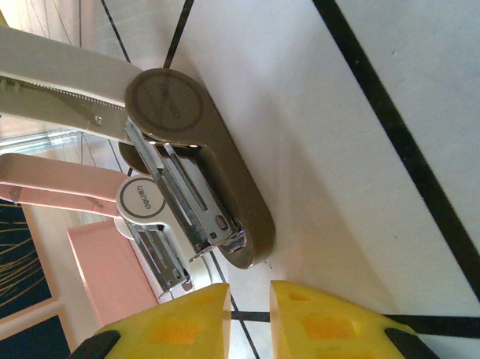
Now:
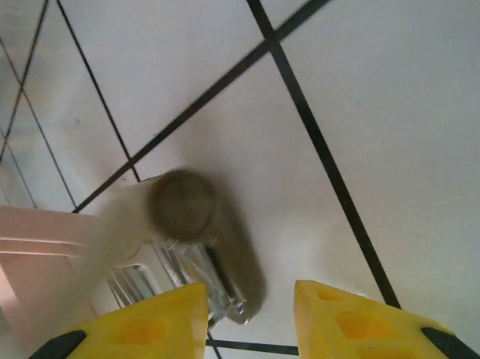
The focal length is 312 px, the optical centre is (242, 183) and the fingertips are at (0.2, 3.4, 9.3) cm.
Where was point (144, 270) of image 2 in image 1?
[168, 231]
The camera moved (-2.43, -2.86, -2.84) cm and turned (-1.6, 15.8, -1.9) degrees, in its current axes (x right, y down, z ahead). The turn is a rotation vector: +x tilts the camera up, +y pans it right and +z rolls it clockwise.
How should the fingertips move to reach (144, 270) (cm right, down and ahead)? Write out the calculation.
In image 1: (168, 231)
Lens distortion: small
Without the rotation = (168, 231) rotated by (1.6, -15.8, 1.9) degrees = (67, 223)
Shift in x = 67 - 144 = -77 px
Pixels from centre = 67 - 242 = -175 px
Depth = (focal length · move right - pixels from centre · move ahead) / shift = (312 · (-2.43) - (-175) · (-2.84)) / (-77) = (-758.16 - 497) / (-77) = -1255.16 / (-77) = 16.3 cm
Right of the camera = (x - centre x) · depth / focal length = (144 - 242) · 16.3 / 312 = -5.1 cm
Down from the camera = (y - centre y) · depth / focal length = (270 - 183) · 16.3 / 312 = 4.5 cm
From the fingertips = (right, down, depth) - fingertips = (-5.1, 4.5, 16.3) - (0.2, 3.4, 9.3) = (-5.3, 1.1, 7.0) cm
Would closing now pinch that exact spot? no
